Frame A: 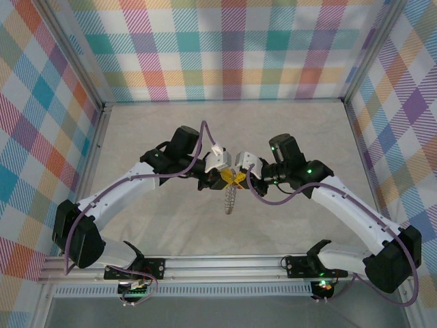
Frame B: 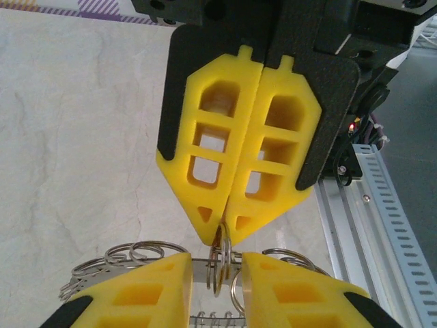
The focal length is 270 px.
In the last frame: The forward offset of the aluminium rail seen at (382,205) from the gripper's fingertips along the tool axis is 24.8cm.
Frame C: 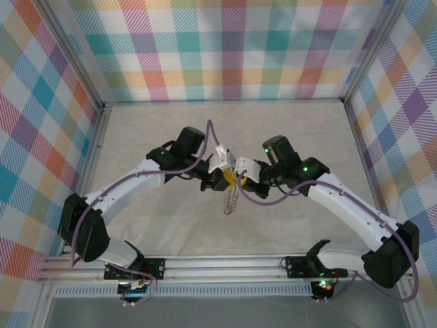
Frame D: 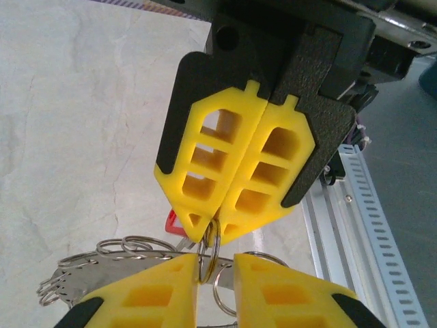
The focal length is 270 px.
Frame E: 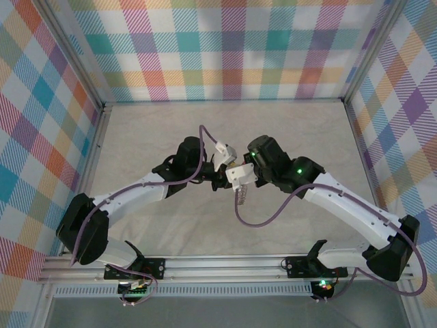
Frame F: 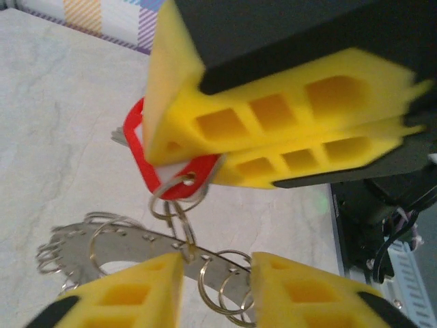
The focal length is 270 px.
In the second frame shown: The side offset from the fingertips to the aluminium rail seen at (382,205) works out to 24.1cm to the right.
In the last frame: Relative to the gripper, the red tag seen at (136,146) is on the left.
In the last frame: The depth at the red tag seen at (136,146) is 8.0cm.
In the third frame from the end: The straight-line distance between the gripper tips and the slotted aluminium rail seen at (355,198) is 36.1cm.
